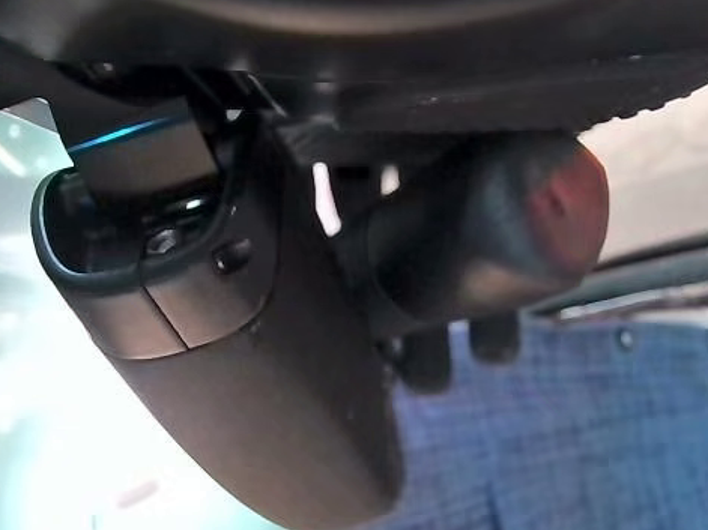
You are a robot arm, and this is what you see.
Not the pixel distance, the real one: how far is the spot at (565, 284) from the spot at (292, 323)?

1.8 inches.

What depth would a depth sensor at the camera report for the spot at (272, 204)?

2.5 inches.

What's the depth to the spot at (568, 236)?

3.0 inches.

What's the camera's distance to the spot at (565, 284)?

3.0 inches.

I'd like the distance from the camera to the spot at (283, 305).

2.5 inches.

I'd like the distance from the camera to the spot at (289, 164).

2.9 inches.

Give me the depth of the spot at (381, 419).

3.4 inches.

